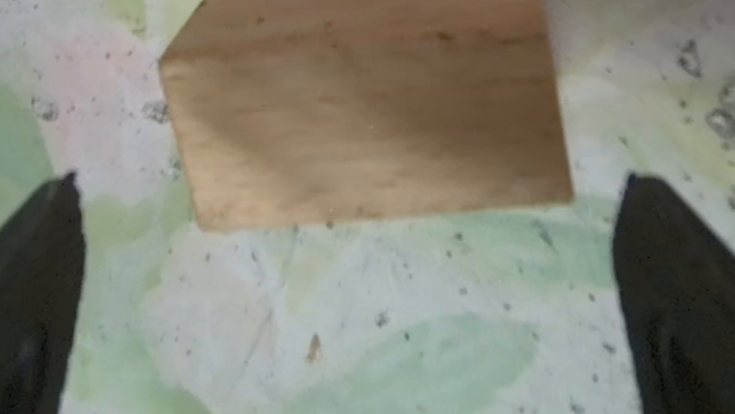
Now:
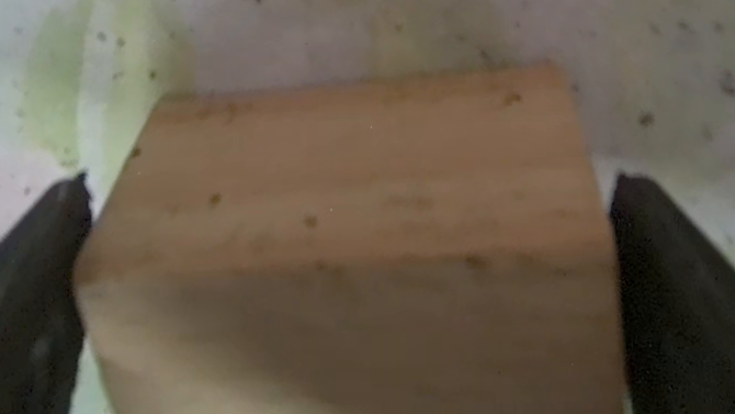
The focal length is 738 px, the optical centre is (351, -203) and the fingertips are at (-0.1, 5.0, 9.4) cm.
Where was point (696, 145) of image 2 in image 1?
out of view
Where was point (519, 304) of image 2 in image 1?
[479, 71]
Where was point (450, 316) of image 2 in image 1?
[429, 84]
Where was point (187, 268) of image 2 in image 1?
[239, 54]
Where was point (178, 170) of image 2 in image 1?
[233, 9]
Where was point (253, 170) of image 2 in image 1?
[288, 4]
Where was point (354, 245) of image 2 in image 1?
[358, 32]
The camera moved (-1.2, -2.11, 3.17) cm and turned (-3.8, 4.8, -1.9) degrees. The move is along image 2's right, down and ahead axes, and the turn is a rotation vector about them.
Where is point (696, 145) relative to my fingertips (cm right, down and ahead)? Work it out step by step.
Same point in image 1: out of view, so can't triangulate
Estimated depth: about 10.5 cm
Right of the camera: about 4.9 cm
Down from the camera: about 4.6 cm
From the fingertips = (right, down, depth) - fingertips = (4.9, 4.6, 10.5) - (-0.1, 5.0, 9.4) = (5.0, -0.4, 1.1) cm
If I closed now, would that point be between the fingertips? no
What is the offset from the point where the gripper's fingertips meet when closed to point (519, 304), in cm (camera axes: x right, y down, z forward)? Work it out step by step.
Same point in image 1: (479, 71)
Lens distortion: small
Without the rotation = (479, 71) rotated by (3.8, -4.8, 1.9) degrees = (406, 17)
Disparity in y = 17 - 304 = -287 px
Pixels from centre = 17 - (-203) = 220 px
Depth = (focal length * move down - pixels from centre * move ahead) / disparity = (738 * (-2.11) - 220 * 3.17) / (-287) = (-1557.18 - 697.4) / (-287) = -2254.58 / (-287) = 7.9 cm
Right of the camera: about 1.8 cm
Down from the camera: about 5.0 cm
From the fingertips = (right, down, depth) - fingertips = (1.8, 5.0, 7.9) - (-0.1, 5.0, 9.4) = (1.9, 0.0, -1.5) cm
If I closed now, would that point be between the fingertips? yes
